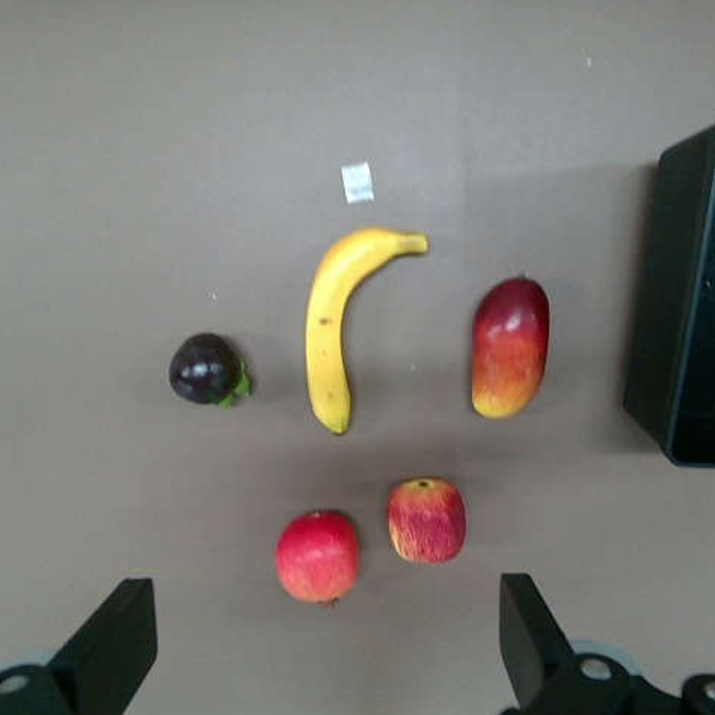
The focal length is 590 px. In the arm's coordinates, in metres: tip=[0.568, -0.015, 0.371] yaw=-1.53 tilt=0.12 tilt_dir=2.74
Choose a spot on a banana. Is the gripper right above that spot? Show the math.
Banana: pixel (334, 325)
Where the gripper would land: (378, 355)
Gap right in the image ≈ -0.036 m
Gap up in the image ≈ 0.032 m
Image right, in the arm's axes = (cos(yaw), sin(yaw)) = (cos(-1.53), sin(-1.53)) = (0.041, -0.999)
Image up, in the arm's axes = (-sin(yaw), cos(yaw)) = (0.999, 0.041)
Move = gap right * image right + gap up * image up = -0.036 * (0.041, -0.999) + 0.032 * (0.999, 0.041) = (0.030, 0.037) m
Goal = tip + move = (0.568, -0.015) + (0.030, 0.037) = (0.598, 0.022) m
Distance to move = sqrt(0.030^2 + 0.037^2) = 0.048 m
Lined up (within 0.02 m)? 0.048 >= 0.02, so no
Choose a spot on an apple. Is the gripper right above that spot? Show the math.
Apple: pixel (426, 521)
Where the gripper would land: (378, 355)
Gap right in the image ≈ 0.041 m
Gap up in the image ≈ -0.134 m
Image right, in the arm's axes = (cos(yaw), sin(yaw)) = (cos(-1.53), sin(-1.53)) = (0.041, -0.999)
Image up, in the arm's axes = (-sin(yaw), cos(yaw)) = (0.999, 0.041)
Move = gap right * image right + gap up * image up = 0.041 * (0.041, -0.999) + (-0.134) * (0.999, 0.041) = (-0.132, -0.046) m
Goal = tip + move = (0.568, -0.015) + (-0.132, -0.046) = (0.436, -0.061) m
Distance to move = sqrt((-0.132)^2 + (-0.046)^2) = 0.140 m
Lined up (within 0.02 m)? 0.140 >= 0.02, so no
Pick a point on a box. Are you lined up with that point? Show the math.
Box: pixel (652, 302)
Where the gripper would land: (378, 355)
Gap right in the image ≈ 0.225 m
Gap up in the image ≈ 0.048 m
Image right, in the arm's axes = (cos(yaw), sin(yaw)) = (cos(-1.53), sin(-1.53)) = (0.041, -0.999)
Image up, in the arm's axes = (-sin(yaw), cos(yaw)) = (0.999, 0.041)
Move = gap right * image right + gap up * image up = 0.225 * (0.041, -0.999) + 0.048 * (0.999, 0.041) = (0.057, -0.223) m
Goal = tip + move = (0.568, -0.015) + (0.057, -0.223) = (0.625, -0.238) m
Distance to move = sqrt(0.057^2 + (-0.223)^2) = 0.230 m
Lined up (within 0.02 m)? 0.230 >= 0.02, so no
